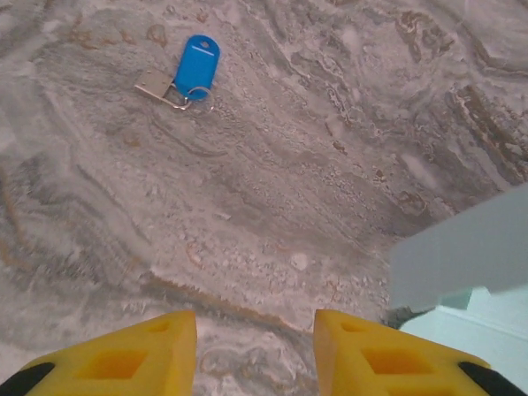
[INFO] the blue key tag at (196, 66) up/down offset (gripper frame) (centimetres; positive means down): -5
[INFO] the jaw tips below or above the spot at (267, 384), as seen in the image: above
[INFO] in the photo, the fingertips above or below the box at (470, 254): below
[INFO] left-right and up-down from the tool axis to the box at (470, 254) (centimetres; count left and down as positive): (-10, 2)
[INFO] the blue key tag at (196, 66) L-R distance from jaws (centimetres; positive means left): 4
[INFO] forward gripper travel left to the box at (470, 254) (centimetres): 7
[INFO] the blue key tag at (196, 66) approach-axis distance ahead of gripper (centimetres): 16
